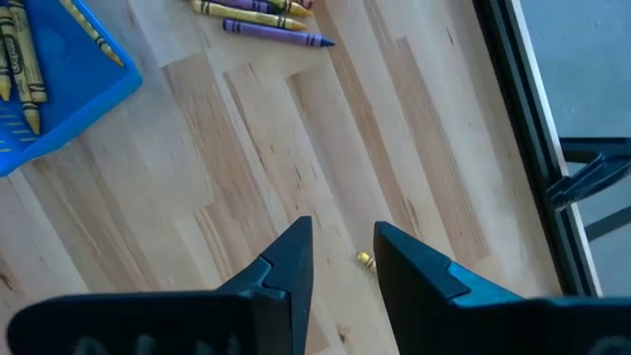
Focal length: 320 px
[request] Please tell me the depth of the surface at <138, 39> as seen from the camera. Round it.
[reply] 10 in
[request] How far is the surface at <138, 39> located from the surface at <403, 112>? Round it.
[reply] 9 in
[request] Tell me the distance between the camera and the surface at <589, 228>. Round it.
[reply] 53 in
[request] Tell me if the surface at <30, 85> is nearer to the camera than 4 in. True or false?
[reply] false
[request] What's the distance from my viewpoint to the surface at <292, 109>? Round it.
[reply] 11 in
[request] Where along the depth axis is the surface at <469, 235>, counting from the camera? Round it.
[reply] 12 in
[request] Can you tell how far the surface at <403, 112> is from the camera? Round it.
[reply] 11 in
